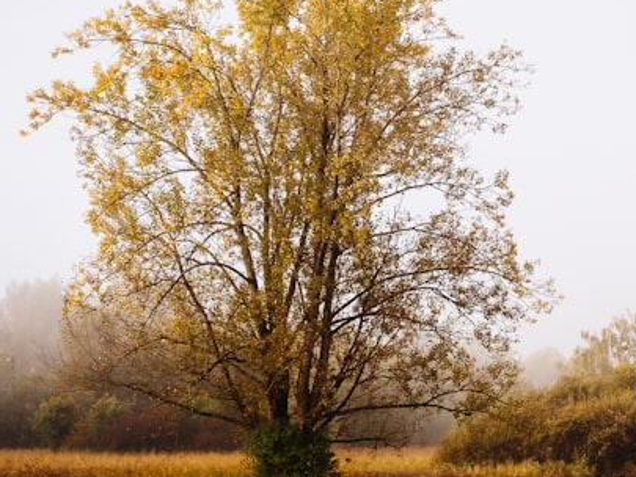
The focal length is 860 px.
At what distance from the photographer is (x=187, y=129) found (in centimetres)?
2069

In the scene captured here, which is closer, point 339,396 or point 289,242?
point 289,242

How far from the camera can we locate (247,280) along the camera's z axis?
2039 centimetres

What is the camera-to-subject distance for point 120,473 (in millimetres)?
25532

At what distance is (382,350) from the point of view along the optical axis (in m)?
20.0

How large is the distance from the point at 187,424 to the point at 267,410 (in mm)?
28281

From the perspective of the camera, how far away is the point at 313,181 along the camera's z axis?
790 inches

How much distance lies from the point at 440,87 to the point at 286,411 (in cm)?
866

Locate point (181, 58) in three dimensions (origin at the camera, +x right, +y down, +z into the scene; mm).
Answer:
(-3129, -4227, 20758)

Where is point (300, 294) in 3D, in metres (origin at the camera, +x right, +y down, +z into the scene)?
(-0.34, 1.28, 20.15)

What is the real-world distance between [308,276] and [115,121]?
577 cm

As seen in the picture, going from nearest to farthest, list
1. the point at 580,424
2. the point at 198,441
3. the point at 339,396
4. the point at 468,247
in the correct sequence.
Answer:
the point at 468,247 → the point at 339,396 → the point at 580,424 → the point at 198,441

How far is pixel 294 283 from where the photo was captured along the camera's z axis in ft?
65.0

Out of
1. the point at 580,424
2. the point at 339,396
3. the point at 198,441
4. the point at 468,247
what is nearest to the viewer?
the point at 468,247

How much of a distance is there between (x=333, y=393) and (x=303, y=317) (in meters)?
1.94

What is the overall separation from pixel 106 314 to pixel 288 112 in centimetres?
642

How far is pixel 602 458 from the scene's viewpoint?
33.8m

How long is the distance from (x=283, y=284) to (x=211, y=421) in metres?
30.6

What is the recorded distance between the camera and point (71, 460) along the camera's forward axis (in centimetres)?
2978

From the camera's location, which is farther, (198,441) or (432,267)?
(198,441)

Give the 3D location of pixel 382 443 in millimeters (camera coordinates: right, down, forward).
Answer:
(1551, 4798, 20205)

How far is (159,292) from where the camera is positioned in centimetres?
2055

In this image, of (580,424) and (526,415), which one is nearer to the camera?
(526,415)
